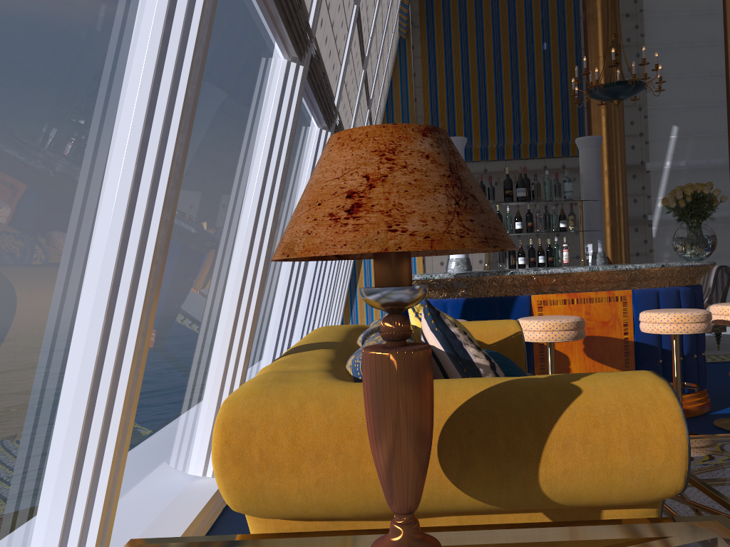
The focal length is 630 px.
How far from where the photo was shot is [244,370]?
10.6 ft

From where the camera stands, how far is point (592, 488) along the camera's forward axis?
1289 mm

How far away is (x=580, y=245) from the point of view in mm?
5458

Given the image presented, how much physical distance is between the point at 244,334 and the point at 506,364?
5.19 ft

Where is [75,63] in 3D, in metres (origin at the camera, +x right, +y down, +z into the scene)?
(-9.43, -6.73, 19.65)

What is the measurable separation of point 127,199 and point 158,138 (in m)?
0.18

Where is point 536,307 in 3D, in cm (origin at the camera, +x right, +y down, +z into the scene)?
(102, 17, 407)

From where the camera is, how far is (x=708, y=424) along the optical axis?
4.14 metres

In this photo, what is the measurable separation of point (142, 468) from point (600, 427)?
5.58ft

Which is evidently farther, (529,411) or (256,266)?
(256,266)

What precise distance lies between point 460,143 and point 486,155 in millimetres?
5522

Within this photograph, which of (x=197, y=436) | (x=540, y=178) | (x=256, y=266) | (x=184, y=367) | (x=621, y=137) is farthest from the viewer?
(x=184, y=367)

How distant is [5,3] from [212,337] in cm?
1198

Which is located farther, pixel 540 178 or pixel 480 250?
pixel 540 178

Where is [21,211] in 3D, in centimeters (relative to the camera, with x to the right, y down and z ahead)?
(-1021, -197, 1805)

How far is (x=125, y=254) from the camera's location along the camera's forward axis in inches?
66.1

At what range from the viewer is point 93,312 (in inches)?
65.8

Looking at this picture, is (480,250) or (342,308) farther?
(342,308)

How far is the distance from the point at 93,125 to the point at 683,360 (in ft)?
63.3

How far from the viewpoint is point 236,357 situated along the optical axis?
3.20 m

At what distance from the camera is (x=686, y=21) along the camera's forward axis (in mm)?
10454

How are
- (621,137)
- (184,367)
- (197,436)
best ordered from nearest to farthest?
(197,436)
(621,137)
(184,367)

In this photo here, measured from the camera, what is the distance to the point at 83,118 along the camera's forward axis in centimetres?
1930
